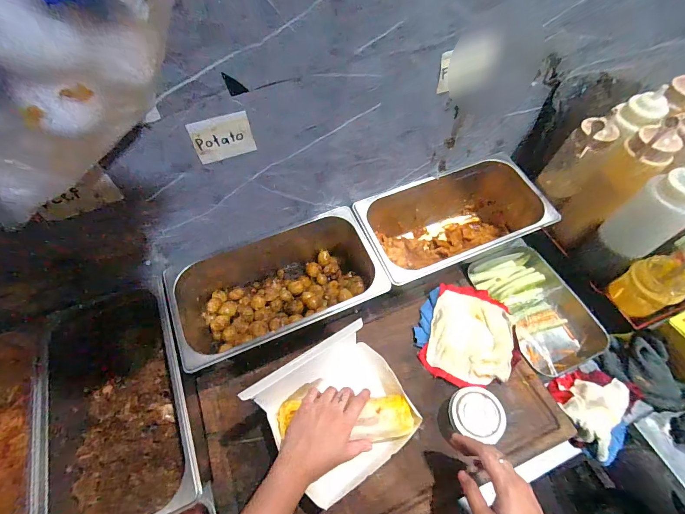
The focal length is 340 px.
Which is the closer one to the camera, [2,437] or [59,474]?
[59,474]

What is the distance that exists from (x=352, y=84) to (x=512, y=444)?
543 mm

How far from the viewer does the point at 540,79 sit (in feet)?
1.781

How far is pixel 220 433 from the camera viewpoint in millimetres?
519

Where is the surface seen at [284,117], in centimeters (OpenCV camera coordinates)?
(-7.2, -17.1, 41.4)

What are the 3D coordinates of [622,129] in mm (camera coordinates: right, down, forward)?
(442, -202, 534)

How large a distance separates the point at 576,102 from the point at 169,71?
2.035 feet

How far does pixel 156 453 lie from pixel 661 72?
3.313ft

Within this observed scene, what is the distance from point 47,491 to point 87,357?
16.7cm

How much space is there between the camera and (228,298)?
610 millimetres

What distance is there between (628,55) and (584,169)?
186 millimetres

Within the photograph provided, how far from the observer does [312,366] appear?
0.533 metres

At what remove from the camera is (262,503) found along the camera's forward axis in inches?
14.79

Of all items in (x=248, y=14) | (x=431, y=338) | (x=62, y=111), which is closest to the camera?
(x=62, y=111)

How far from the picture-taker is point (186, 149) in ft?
1.293

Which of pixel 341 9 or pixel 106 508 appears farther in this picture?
pixel 106 508

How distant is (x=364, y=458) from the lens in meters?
0.484

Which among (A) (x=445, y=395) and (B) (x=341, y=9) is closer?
(B) (x=341, y=9)

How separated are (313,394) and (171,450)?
19.8cm

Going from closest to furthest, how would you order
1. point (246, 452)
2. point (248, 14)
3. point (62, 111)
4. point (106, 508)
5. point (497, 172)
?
point (62, 111)
point (248, 14)
point (106, 508)
point (246, 452)
point (497, 172)

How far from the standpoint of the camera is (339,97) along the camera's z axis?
0.422 meters

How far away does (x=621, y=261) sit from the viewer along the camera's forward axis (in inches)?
21.89

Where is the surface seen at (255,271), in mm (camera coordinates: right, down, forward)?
(-162, 28, 630)
